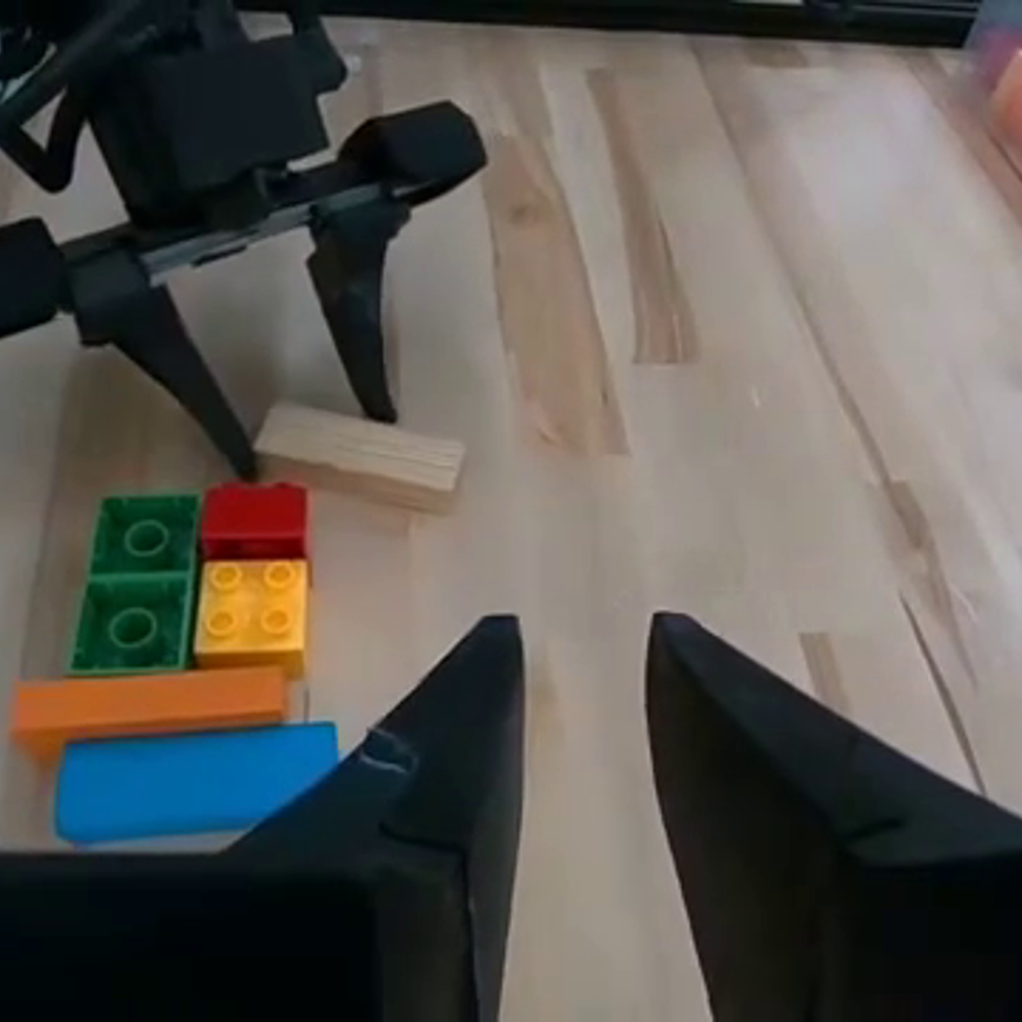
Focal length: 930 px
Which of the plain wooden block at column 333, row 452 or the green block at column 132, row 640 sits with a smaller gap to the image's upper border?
the plain wooden block
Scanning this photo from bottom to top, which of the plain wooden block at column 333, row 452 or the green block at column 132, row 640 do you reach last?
the plain wooden block
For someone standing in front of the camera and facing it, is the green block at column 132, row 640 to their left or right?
right
